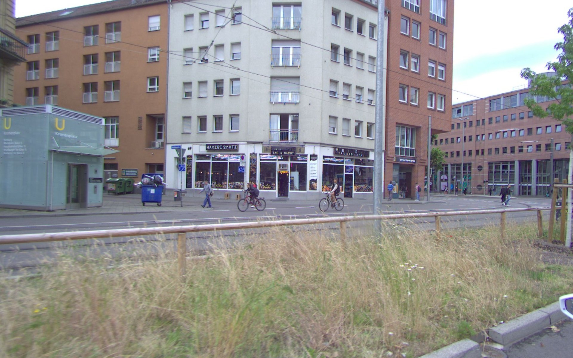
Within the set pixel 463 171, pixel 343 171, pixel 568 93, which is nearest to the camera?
pixel 568 93

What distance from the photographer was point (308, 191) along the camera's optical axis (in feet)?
79.1

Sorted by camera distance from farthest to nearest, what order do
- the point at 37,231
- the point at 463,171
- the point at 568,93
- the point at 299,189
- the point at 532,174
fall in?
the point at 463,171, the point at 532,174, the point at 299,189, the point at 37,231, the point at 568,93

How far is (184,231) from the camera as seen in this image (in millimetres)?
7992

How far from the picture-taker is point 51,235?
23.3 ft

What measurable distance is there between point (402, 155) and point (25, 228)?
2926cm

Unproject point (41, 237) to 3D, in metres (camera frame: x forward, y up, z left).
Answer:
(6.79, -1.24, 5.71)

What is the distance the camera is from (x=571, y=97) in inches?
245

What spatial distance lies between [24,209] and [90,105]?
2100 cm

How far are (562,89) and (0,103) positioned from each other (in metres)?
23.4

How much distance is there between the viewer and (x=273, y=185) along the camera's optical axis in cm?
2450

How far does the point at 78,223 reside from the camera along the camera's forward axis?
347 inches

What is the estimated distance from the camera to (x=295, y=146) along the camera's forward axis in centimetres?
2416

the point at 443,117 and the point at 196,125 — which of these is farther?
the point at 443,117

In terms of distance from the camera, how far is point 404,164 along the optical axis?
35413 millimetres

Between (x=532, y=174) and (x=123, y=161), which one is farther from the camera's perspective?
(x=532, y=174)

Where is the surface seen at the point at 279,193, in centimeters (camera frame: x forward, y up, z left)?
(2619, -104, 86)

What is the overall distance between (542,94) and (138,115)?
29390mm

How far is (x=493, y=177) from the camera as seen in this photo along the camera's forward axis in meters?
62.2

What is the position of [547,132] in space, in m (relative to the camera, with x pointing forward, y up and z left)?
(53.88, 8.69, -47.53)

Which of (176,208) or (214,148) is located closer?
(176,208)

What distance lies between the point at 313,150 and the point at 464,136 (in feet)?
190

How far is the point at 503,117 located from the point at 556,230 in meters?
66.4
